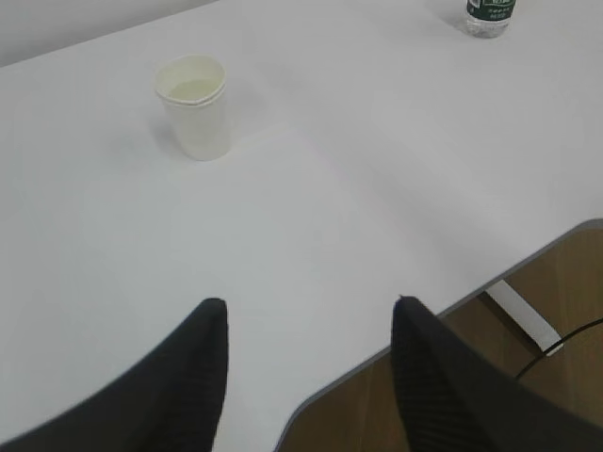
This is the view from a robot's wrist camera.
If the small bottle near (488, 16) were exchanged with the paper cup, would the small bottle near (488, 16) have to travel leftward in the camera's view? yes
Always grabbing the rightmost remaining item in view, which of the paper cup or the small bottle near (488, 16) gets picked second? the paper cup
